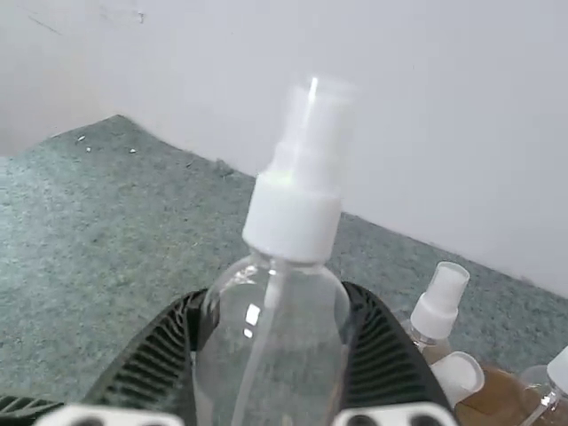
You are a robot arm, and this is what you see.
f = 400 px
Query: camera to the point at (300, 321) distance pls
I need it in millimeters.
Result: About 108 mm
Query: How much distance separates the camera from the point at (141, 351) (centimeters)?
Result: About 9.6 cm
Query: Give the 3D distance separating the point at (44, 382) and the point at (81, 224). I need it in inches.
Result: About 8.8 in
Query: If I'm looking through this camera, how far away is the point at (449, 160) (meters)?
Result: About 0.523 m
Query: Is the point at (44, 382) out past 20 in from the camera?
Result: No
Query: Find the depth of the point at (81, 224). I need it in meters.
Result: About 0.512 m
